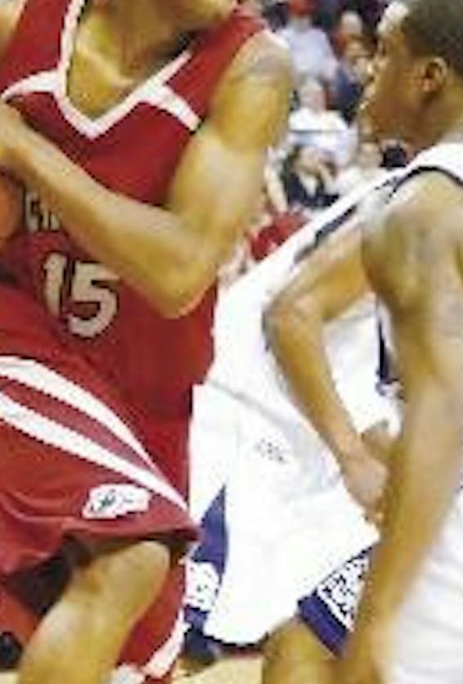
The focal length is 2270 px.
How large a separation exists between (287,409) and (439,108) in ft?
6.37

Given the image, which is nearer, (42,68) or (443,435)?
(443,435)

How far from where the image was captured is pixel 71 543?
3371 millimetres

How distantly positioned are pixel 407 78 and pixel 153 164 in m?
0.40

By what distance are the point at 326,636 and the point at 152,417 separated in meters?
0.57

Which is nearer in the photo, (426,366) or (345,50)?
(426,366)

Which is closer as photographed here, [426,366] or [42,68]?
[426,366]

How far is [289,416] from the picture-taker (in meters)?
5.13

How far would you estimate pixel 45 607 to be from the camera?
11.5ft

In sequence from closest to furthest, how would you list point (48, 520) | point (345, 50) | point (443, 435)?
point (443, 435) < point (48, 520) < point (345, 50)

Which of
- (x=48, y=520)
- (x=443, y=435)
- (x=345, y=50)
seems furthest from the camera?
(x=345, y=50)

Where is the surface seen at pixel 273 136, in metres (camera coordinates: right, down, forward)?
(0.06, -0.30, 3.36)

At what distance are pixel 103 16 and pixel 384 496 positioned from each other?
980mm

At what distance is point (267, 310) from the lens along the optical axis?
4.06m

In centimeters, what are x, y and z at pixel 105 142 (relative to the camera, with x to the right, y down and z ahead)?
(-19, -30, 342)

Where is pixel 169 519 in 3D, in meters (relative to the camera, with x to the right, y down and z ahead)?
(-0.09, 0.26, 3.35)

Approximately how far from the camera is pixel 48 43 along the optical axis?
348 cm

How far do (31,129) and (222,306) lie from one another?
2993mm

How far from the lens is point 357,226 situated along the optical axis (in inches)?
162

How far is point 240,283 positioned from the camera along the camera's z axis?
647 centimetres

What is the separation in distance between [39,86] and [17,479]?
1.96 ft

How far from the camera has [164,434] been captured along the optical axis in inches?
142

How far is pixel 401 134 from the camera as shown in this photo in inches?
132
